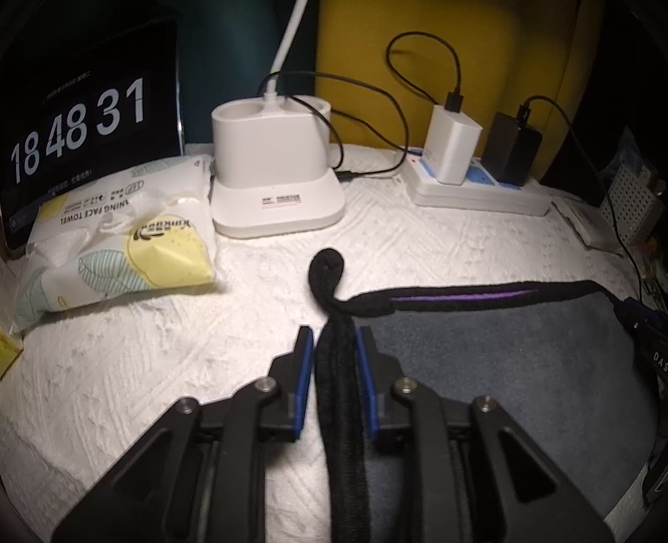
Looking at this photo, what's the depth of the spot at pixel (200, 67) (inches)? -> 6.4 inches
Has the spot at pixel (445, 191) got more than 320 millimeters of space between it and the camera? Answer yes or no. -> no
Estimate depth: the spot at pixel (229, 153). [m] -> 0.170 meters
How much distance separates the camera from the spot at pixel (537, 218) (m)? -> 0.232 meters
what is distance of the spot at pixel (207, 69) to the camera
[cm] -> 16.5 centimeters
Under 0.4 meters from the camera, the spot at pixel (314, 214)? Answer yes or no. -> yes
